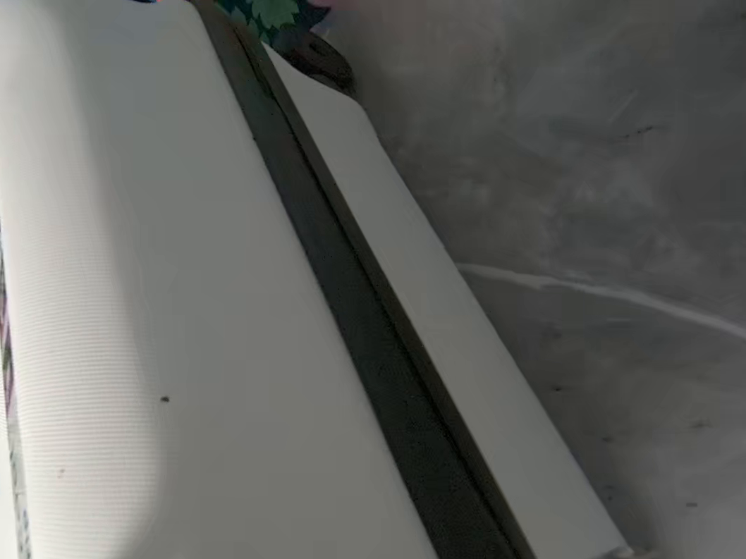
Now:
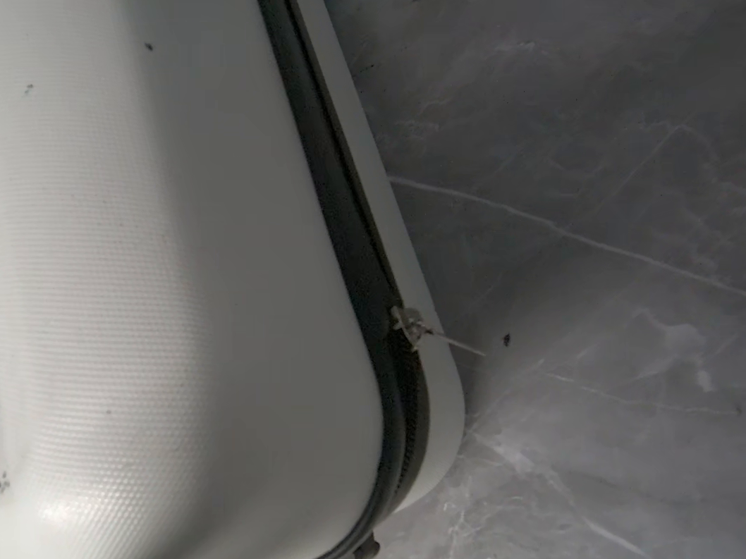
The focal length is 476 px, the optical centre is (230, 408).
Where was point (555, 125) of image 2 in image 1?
out of view
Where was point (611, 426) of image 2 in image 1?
out of view
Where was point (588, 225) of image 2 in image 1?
out of view
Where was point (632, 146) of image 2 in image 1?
out of view
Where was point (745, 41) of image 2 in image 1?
out of view
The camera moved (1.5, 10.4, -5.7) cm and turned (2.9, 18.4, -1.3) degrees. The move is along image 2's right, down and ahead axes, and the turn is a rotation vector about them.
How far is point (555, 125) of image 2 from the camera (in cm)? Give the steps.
Match in image 1: out of view, so can't triangulate
Depth by eye ~ 21.8 cm
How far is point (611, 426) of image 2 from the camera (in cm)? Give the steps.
Match in image 1: out of view, so can't triangulate
Depth by eye ~ 19.8 cm
